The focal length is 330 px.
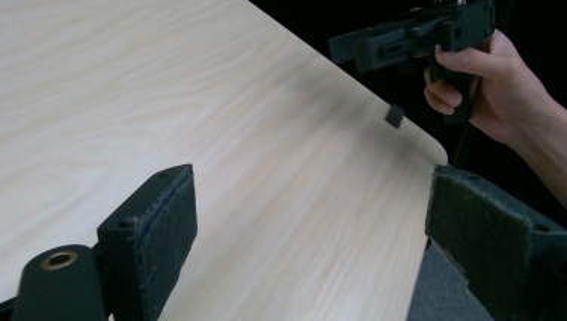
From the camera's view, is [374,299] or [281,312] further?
[374,299]

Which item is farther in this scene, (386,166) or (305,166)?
(386,166)

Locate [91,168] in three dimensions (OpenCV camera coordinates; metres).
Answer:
(-0.128, 0.005, 0.216)

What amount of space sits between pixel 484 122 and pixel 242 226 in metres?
0.253

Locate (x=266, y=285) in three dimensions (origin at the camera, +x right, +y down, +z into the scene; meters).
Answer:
(-0.011, 0.083, 0.215)

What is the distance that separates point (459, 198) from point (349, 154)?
0.824 ft

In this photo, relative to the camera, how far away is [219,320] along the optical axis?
19.0cm

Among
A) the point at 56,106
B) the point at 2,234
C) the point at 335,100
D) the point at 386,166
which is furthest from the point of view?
the point at 335,100

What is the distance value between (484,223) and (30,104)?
27.5cm

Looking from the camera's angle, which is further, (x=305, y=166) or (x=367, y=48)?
(x=305, y=166)

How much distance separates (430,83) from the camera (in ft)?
1.018

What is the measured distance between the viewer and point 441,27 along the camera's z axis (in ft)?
0.803

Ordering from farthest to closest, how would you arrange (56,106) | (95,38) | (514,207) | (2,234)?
(95,38)
(56,106)
(2,234)
(514,207)

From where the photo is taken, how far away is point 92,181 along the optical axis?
211 millimetres

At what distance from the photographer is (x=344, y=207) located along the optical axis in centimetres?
28.7

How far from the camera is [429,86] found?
1.027 ft

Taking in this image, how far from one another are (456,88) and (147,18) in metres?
0.312

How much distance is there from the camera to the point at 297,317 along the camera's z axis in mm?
210

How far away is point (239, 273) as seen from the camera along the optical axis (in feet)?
0.697

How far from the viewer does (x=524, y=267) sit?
66mm

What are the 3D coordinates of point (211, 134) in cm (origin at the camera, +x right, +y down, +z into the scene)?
(-6.0, -2.2, 27.6)

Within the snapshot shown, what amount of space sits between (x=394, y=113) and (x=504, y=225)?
0.369 m

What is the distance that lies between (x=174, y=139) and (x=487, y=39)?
28.3 centimetres
